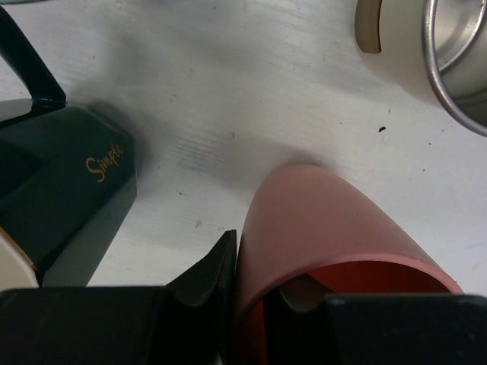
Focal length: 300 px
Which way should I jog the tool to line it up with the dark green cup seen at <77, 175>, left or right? left
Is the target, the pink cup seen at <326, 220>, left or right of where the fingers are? right
